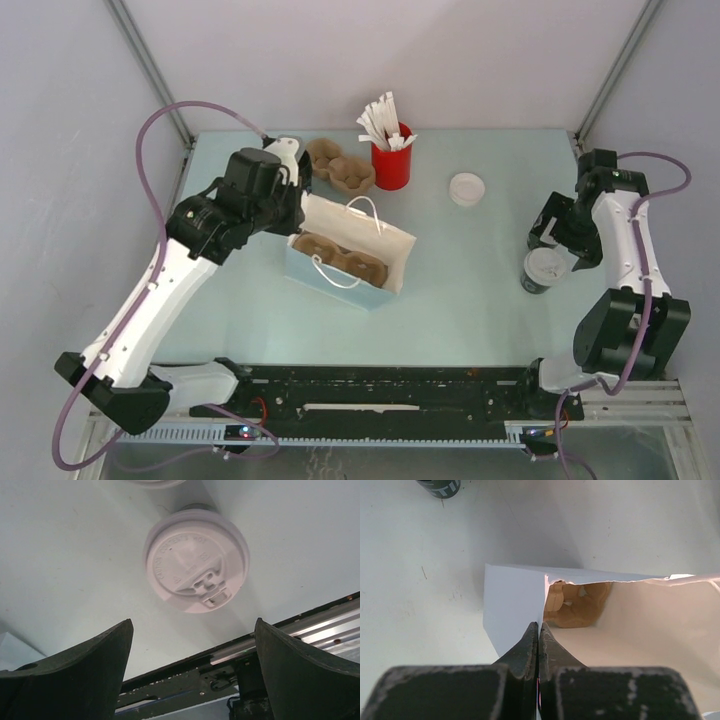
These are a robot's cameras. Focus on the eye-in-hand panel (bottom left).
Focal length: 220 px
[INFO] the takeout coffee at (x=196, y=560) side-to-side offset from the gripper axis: 3 millimeters right
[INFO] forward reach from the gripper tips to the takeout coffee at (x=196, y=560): 49 millimeters
